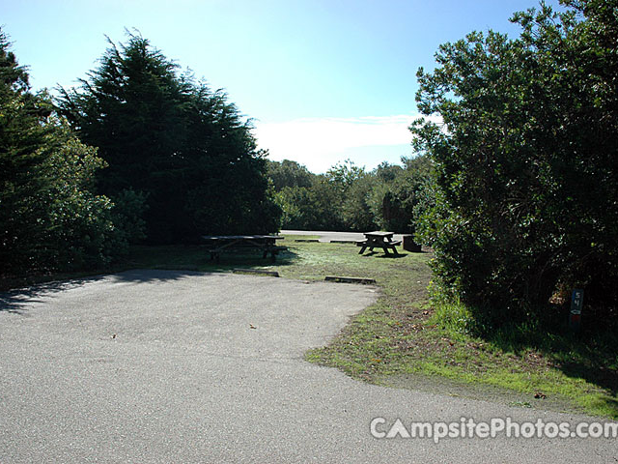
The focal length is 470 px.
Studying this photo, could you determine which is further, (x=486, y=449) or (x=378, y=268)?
(x=378, y=268)

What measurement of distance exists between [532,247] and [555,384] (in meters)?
2.14

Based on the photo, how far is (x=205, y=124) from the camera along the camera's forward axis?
20.3 m

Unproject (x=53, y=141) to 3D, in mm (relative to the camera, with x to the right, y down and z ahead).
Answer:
(-5978, -2113, 10943)

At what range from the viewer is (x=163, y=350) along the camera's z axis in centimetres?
538

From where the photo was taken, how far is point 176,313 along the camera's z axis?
732 cm

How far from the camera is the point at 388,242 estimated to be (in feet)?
55.0

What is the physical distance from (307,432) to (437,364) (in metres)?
2.20

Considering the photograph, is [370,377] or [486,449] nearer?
[486,449]

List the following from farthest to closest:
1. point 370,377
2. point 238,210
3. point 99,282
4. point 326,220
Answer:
point 326,220, point 238,210, point 99,282, point 370,377

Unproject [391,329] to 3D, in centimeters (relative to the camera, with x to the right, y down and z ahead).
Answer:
(114, 135, 659)

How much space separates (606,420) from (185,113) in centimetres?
1899

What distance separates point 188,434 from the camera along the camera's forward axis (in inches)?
130

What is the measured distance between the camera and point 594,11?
5.41 m

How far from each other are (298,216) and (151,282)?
85.7 ft

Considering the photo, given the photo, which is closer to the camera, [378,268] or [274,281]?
[274,281]

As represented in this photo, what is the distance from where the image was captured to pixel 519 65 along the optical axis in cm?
660

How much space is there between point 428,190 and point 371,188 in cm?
1889

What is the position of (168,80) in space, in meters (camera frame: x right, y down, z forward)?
(-5.74, -6.17, 19.21)

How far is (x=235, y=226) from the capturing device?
20.2 metres

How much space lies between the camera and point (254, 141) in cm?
2080

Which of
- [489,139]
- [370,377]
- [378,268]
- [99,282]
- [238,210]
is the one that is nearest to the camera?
[370,377]

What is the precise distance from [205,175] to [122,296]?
1158 cm
